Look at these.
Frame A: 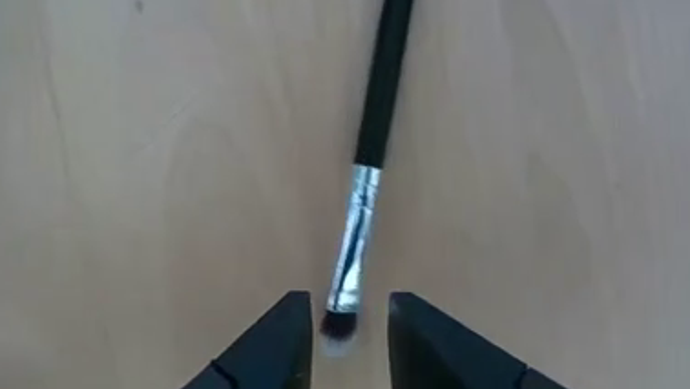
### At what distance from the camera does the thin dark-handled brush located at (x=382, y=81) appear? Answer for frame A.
about 12.1 centimetres

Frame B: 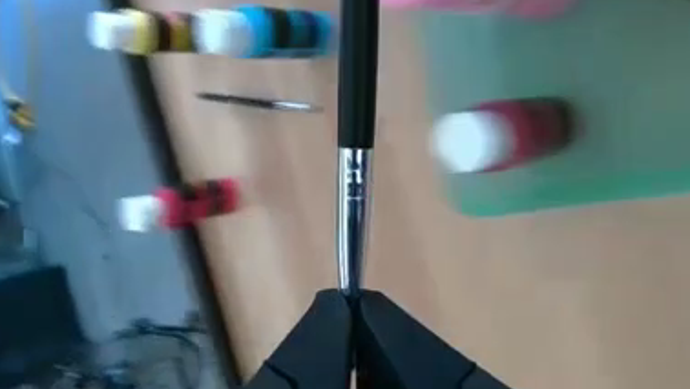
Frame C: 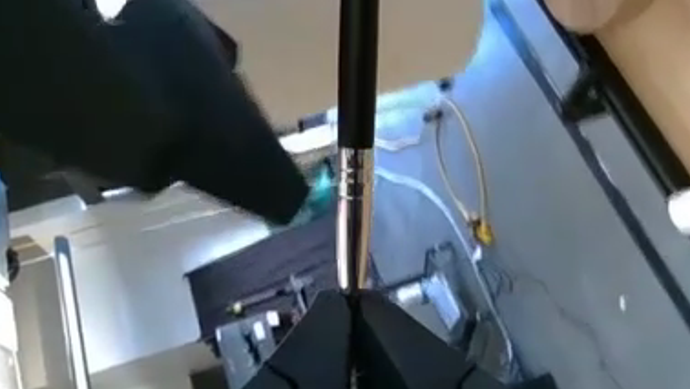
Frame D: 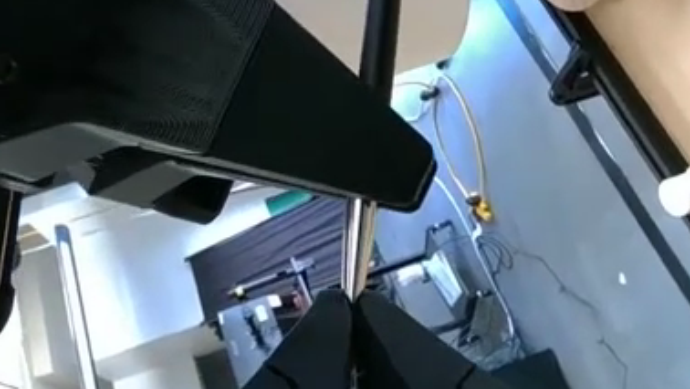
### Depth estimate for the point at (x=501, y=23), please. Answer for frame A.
about 12.6 centimetres

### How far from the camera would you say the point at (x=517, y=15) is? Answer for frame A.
about 12.6 centimetres

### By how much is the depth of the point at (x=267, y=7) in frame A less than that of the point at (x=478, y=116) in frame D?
267.6 centimetres

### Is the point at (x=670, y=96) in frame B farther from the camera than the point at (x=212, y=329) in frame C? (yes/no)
no

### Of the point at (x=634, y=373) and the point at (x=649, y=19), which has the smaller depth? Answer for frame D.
the point at (x=649, y=19)

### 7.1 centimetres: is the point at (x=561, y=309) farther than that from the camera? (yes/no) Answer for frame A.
yes

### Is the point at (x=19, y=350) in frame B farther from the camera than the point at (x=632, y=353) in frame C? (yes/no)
yes

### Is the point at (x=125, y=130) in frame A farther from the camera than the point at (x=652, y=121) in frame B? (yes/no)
no

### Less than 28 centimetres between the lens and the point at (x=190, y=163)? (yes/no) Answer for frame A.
yes

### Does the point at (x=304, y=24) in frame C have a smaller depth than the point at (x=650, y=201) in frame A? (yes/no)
no

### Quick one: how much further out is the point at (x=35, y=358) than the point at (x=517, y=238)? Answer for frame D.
about 97.8 centimetres

